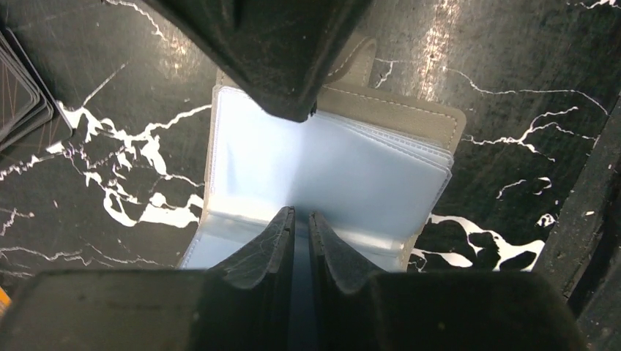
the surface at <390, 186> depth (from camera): 14.0cm
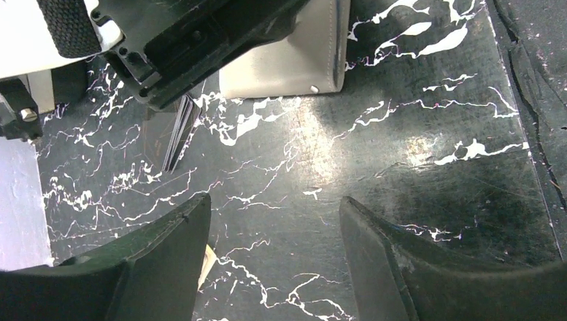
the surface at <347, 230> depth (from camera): 13.0cm
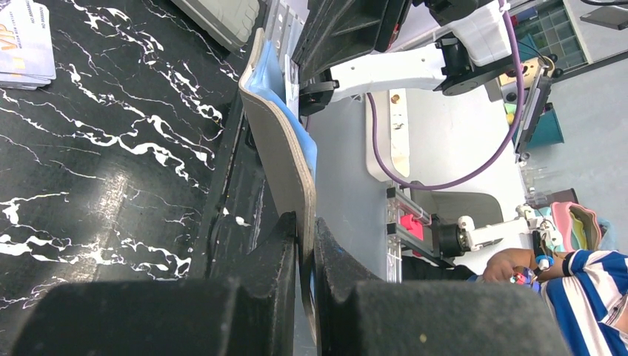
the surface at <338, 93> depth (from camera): 50.4cm
